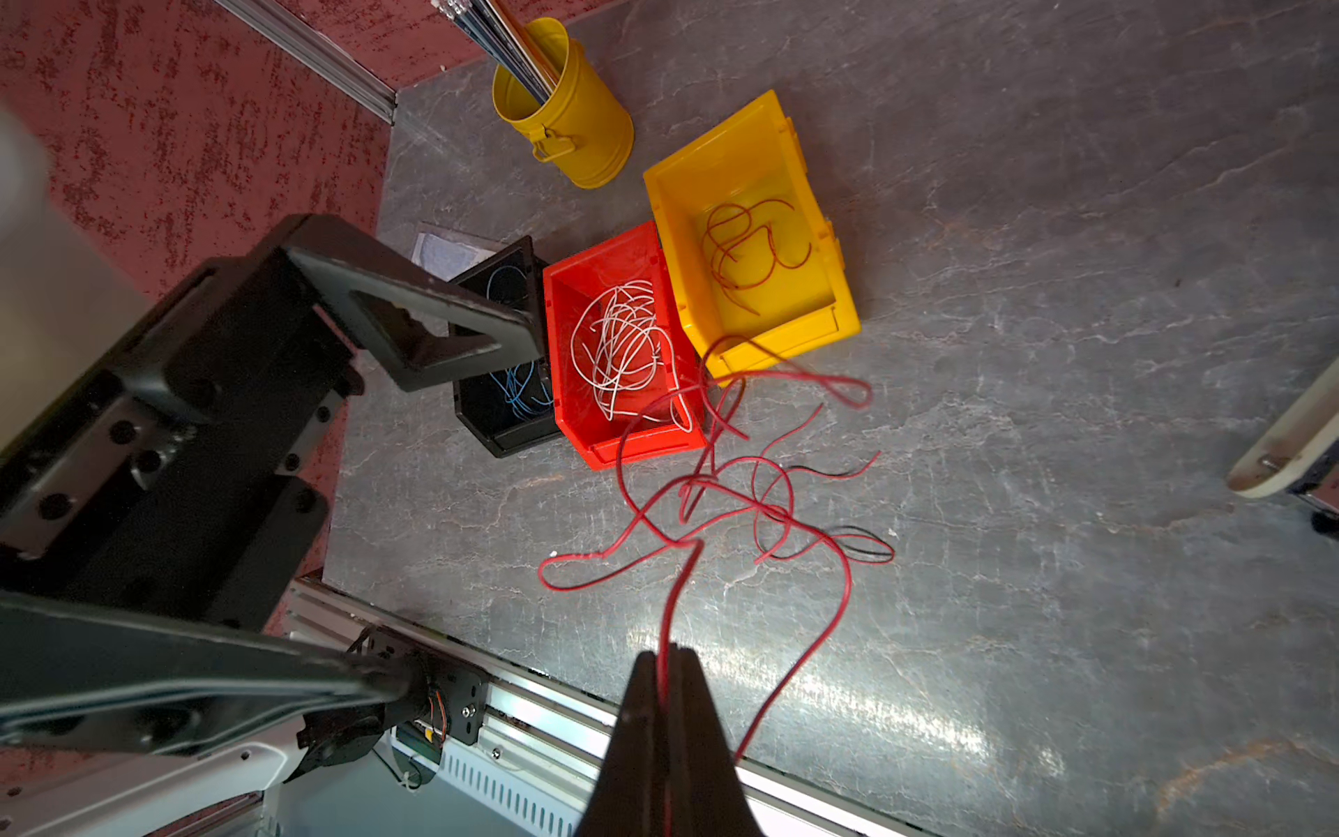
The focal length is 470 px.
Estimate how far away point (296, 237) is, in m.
0.150
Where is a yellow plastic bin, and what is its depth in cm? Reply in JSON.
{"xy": [741, 167], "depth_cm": 41.7}
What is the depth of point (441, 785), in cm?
52.5
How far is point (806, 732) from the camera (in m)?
0.368
